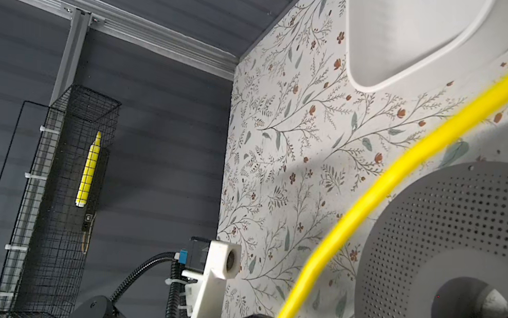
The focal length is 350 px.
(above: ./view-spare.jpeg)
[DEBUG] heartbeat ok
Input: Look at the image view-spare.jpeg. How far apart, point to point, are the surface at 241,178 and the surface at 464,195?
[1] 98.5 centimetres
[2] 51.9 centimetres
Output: 2
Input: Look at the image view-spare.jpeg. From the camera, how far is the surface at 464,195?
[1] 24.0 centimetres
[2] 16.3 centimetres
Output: 1
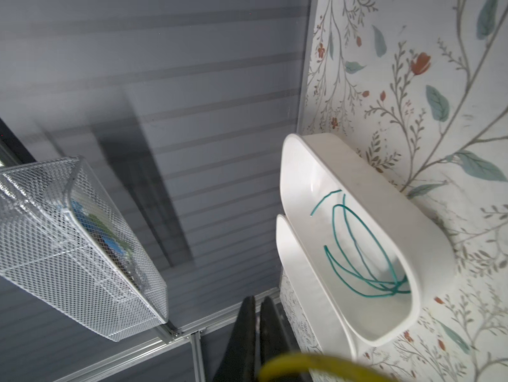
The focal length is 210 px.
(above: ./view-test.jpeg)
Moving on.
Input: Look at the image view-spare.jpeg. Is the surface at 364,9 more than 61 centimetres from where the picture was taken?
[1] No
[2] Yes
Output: 1
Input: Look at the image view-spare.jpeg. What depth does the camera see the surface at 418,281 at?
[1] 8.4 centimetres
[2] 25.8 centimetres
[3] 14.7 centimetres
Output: 2
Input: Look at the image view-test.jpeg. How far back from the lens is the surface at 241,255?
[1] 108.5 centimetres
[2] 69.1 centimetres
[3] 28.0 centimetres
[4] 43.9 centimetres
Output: 2
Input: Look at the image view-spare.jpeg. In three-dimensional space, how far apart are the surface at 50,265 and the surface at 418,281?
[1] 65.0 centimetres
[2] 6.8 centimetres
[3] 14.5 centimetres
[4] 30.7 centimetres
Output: 1
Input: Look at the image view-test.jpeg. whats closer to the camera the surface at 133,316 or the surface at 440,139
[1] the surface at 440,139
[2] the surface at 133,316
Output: 1
